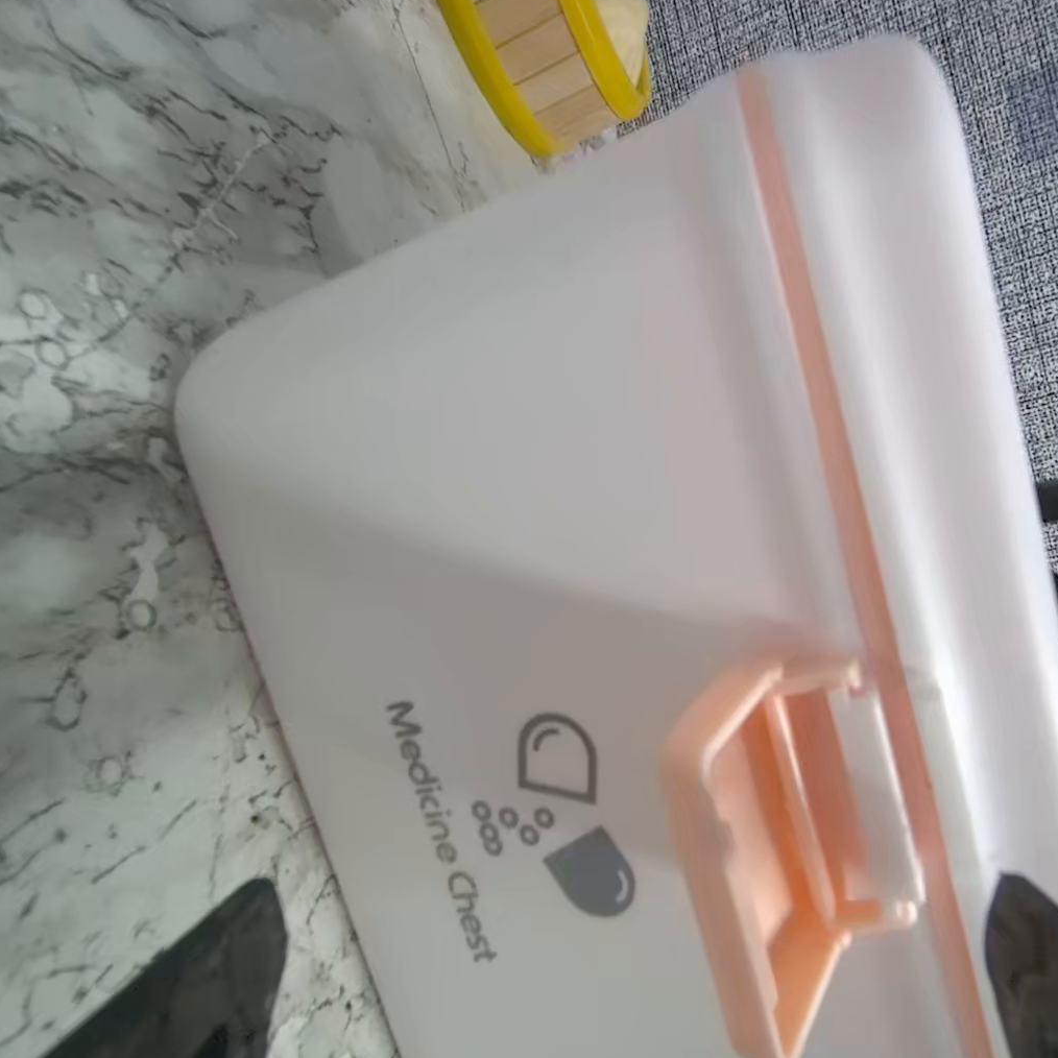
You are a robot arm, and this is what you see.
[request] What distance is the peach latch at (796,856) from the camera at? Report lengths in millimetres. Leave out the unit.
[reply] 109
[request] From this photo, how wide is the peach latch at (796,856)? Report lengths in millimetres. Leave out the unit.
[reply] 35
